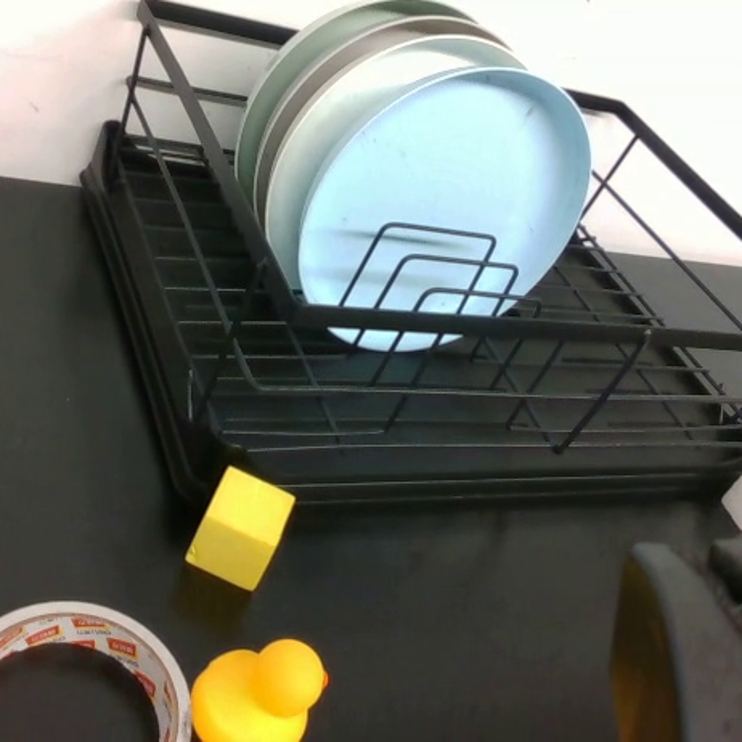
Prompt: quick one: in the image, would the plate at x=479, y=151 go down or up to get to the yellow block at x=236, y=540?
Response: down

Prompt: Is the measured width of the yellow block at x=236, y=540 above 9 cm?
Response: no

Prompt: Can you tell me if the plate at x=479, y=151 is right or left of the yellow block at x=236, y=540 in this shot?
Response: right

